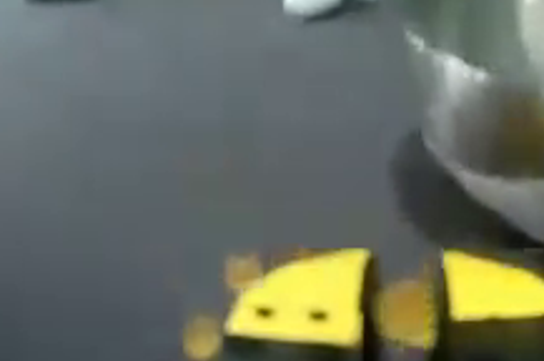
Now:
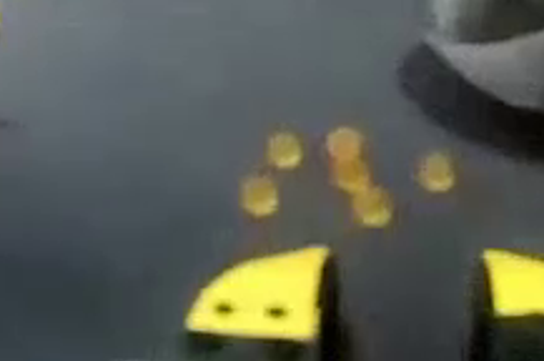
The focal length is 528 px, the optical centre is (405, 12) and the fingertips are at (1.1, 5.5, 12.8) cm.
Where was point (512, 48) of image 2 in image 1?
[521, 184]
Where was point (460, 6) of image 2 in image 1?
[458, 125]
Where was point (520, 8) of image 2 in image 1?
[531, 131]
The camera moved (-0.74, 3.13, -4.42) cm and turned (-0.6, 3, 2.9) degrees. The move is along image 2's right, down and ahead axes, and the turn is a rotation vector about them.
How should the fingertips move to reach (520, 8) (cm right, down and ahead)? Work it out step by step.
Same point in image 1: (531, 131)
Lens distortion: small
Corrected for the turn = (531, 131) rotated by (0.6, -3, -2.9) degrees = (507, 118)
Parallax in y = 118 - 8 = 110 px
Pixels from centre = 118 - 12 = 106 px
Depth = (focal length * move down - pixels from centre * move ahead) / parallax = (528 * 3.13 - 106 * (-4.42)) / 110 = (1652.64 - (-468.52)) / 110 = 2121.16 / 110 = 19.3 cm
Right of the camera = (x - centre x) * depth / focal length = (520 - 405) * 19.3 / 528 = 4.2 cm
Down from the camera = (y - centre y) * depth / focal length = (8 - 12) * 19.3 / 528 = -0.1 cm
Offset = (right, down, depth) - fingertips = (4.2, -0.1, 19.3) - (1.1, 5.5, 12.8) = (3.1, -5.6, 6.5) cm
Would the fingertips close on that exact spot? no
